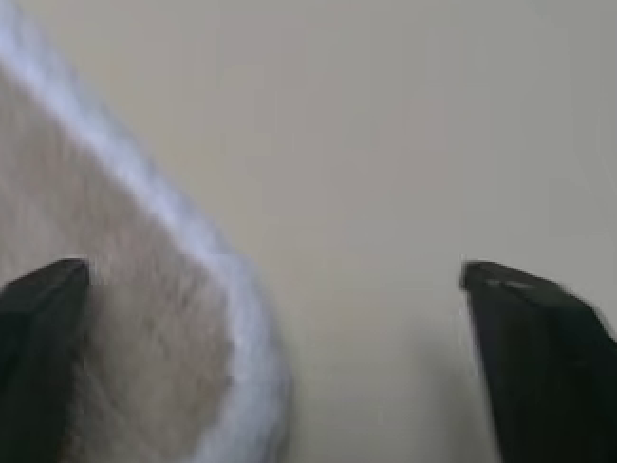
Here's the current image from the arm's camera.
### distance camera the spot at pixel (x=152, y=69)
About 20.2 cm.

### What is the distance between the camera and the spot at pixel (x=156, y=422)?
About 16.1 cm.

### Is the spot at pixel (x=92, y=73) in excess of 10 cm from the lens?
Yes.

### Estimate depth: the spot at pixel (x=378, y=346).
About 19.0 cm.

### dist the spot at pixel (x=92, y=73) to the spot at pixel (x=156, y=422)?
About 9.4 cm.

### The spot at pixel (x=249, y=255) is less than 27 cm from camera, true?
Yes.

